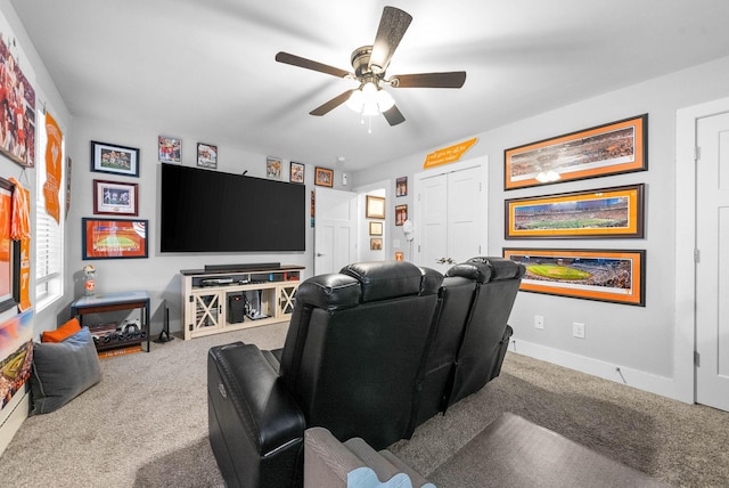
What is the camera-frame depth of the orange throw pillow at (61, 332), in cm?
240.2
